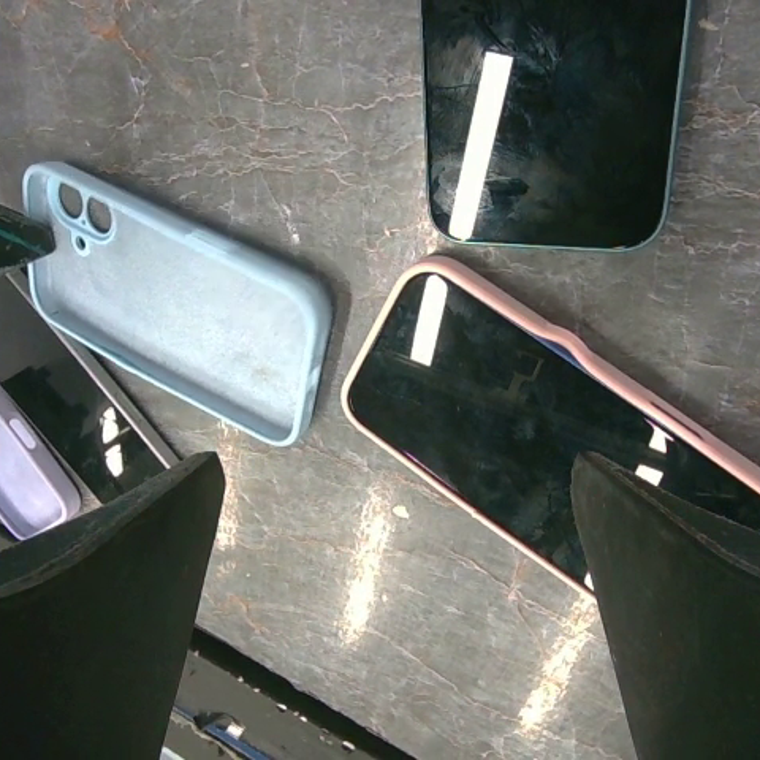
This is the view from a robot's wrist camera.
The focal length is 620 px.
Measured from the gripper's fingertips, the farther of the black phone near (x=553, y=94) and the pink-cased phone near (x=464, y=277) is the black phone.
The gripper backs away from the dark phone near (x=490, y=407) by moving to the left.
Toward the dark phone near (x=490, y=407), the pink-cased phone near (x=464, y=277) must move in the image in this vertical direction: down.
